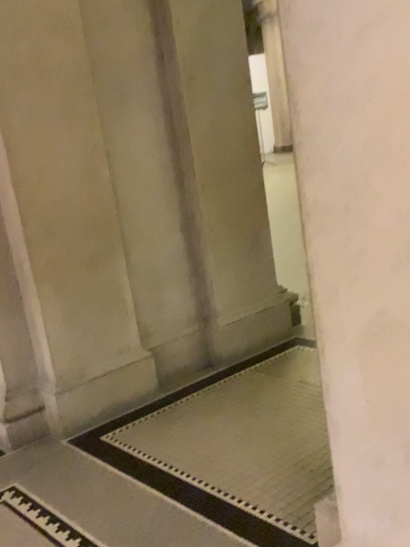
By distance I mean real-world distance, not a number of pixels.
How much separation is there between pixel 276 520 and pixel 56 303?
5.03ft

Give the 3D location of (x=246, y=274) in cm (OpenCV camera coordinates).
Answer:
(25, 0, 424)

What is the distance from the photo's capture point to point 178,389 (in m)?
3.86

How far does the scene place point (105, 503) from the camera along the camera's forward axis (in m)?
2.76

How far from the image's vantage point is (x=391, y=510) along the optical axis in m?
1.68

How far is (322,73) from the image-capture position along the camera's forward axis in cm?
151

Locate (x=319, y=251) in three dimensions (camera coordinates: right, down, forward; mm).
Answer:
(266, -52, 1641)

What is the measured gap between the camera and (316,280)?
1.70 meters

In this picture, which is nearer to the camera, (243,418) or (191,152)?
(243,418)

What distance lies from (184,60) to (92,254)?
1.20 metres

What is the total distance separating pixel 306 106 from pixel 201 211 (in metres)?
2.44

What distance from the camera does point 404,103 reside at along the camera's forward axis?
1.38m

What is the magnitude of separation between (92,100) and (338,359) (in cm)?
226

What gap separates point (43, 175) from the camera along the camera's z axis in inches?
130

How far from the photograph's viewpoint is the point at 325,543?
208 cm

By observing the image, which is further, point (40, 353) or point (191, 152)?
point (191, 152)

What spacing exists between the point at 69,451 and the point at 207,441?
2.21 ft

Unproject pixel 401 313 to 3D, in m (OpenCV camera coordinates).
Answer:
(0.42, 0.09, 1.51)

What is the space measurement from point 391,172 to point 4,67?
2.25 meters

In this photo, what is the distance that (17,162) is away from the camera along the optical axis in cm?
324
